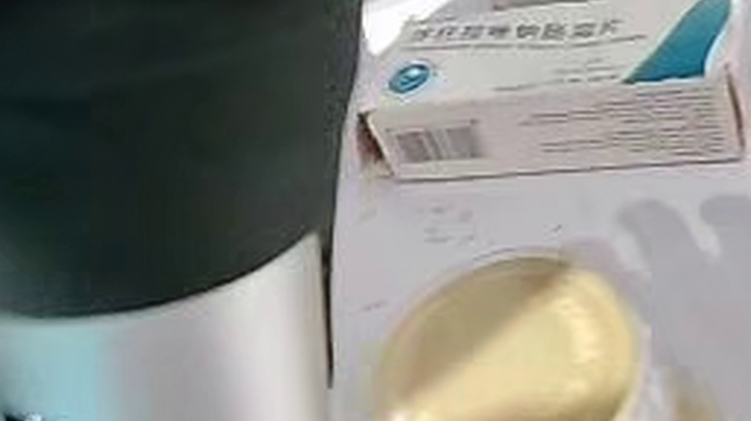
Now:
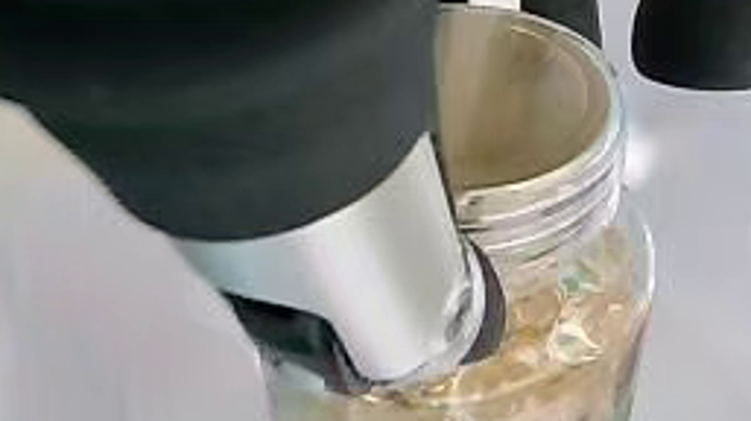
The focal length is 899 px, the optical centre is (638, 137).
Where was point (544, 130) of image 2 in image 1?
moved
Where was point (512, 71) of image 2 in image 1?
moved
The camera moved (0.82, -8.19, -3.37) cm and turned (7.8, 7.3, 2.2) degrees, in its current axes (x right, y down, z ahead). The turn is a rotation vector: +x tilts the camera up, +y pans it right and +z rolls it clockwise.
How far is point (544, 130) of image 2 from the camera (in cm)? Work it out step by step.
In image 1: it moved, so can't triangulate
Depth ≈ 11.2 cm
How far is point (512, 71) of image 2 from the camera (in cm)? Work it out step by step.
In image 1: it moved, so can't triangulate
Depth ≈ 11.4 cm
